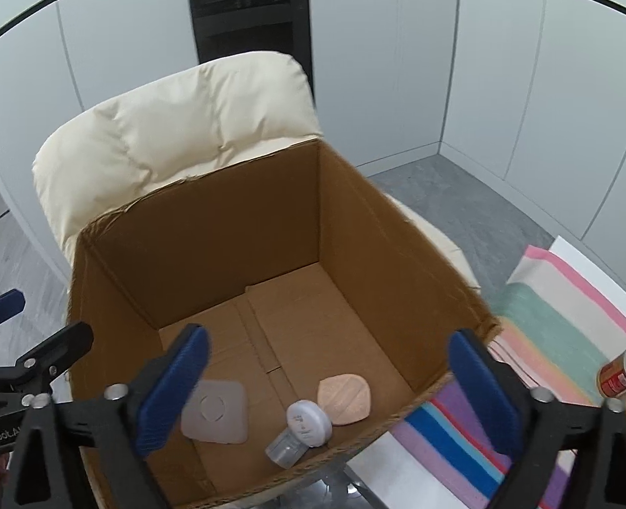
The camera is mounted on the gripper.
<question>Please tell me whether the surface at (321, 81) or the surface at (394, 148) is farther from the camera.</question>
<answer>The surface at (394, 148)</answer>
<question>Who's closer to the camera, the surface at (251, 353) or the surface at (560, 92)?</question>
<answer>The surface at (251, 353)</answer>
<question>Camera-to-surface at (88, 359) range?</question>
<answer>Approx. 0.195 metres</answer>
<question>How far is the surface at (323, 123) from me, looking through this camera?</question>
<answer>Approx. 1.079 metres</answer>
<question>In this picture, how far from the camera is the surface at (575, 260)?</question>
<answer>Approx. 0.406 metres</answer>
